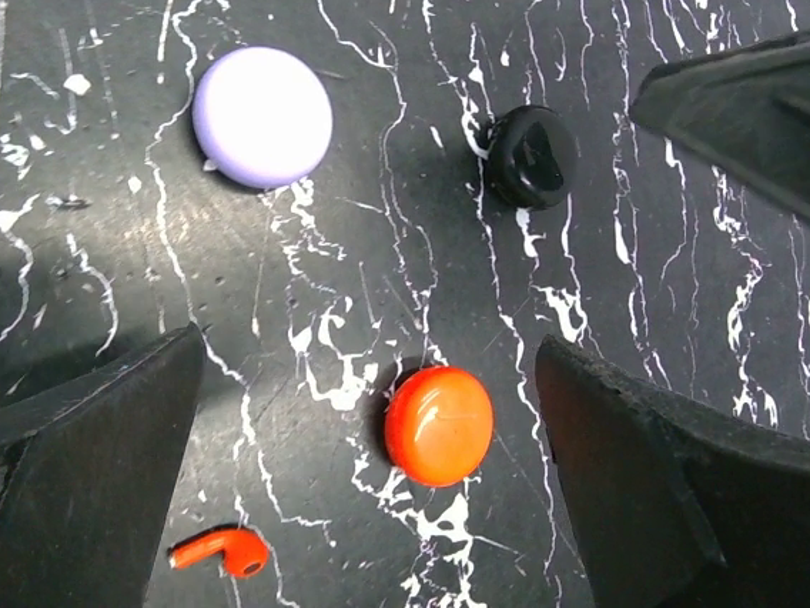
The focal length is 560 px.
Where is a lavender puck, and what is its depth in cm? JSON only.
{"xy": [263, 116], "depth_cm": 19.2}
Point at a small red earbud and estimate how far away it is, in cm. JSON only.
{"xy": [223, 551], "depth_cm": 20.0}
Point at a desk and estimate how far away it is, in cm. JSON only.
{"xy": [100, 251], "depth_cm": 18.4}
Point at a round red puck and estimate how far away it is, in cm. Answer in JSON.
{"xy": [439, 423], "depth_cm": 22.4}
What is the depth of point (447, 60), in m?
0.254
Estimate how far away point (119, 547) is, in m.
0.101
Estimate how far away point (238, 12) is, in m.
0.208
